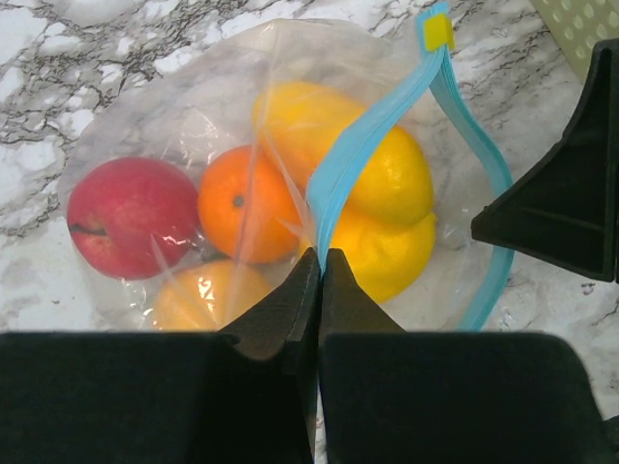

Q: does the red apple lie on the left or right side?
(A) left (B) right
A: A
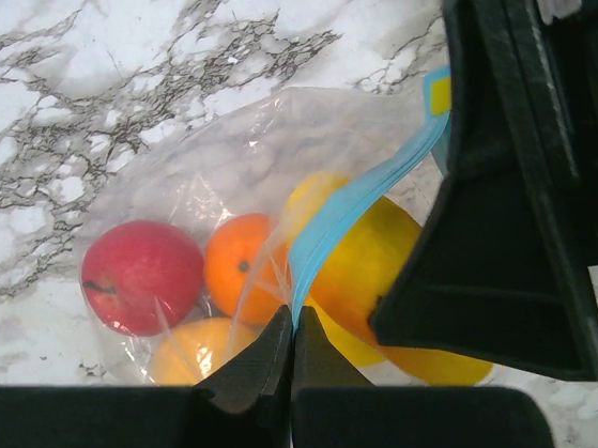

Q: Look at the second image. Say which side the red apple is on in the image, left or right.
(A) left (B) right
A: A
